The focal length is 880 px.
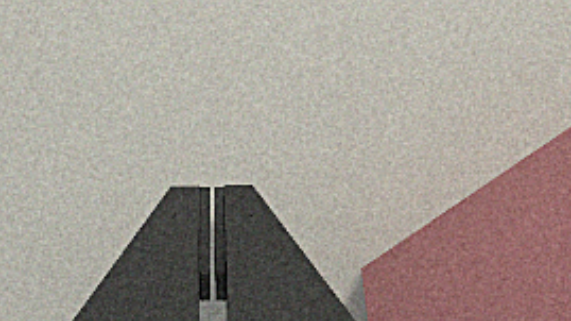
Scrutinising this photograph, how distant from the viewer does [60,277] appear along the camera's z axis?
0.489 feet

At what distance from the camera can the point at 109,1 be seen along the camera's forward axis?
5.37 inches

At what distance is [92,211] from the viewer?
14.6cm

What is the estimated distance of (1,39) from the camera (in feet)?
0.46

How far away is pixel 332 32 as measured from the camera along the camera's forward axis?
0.14 m

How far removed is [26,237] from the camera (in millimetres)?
147

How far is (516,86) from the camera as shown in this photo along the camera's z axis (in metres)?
0.14
